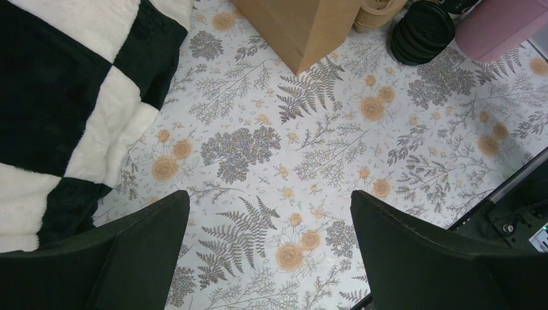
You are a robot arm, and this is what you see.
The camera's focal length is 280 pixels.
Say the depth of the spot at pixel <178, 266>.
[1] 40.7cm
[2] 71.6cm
[1]

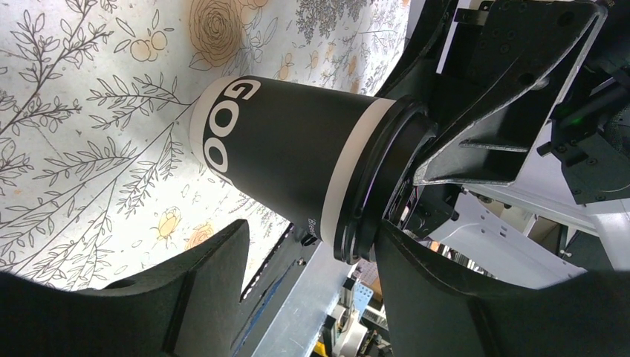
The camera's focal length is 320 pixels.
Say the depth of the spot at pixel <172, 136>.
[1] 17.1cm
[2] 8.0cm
[1]

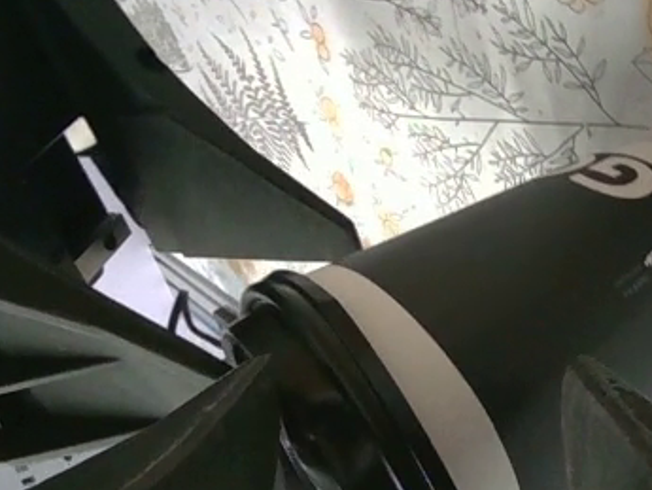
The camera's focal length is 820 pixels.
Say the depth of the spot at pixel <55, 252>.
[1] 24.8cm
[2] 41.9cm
[1]

